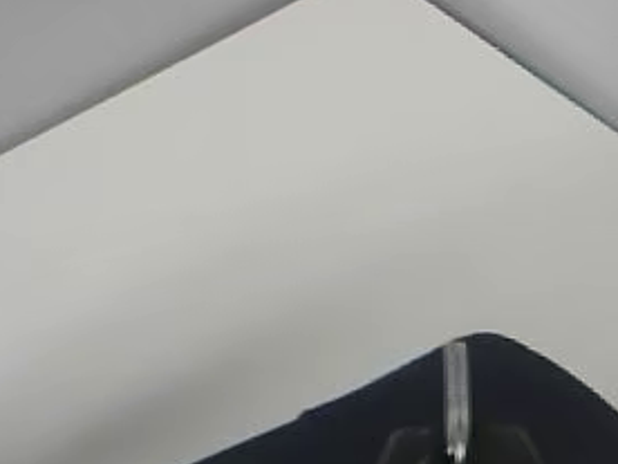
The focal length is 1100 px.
For this image, is the point at [296, 384] less than 31 inches away from the camera?
1: No 2: Yes
2

Find the distance between the point at [558, 254] and the camera.
1: 19.6 inches 2: 30.8 inches 3: 12.5 inches 4: 48.4 inches
1

what's the real distance the point at [296, 384] to the point at [522, 447]
1: 15.5 inches 2: 9.2 inches
1

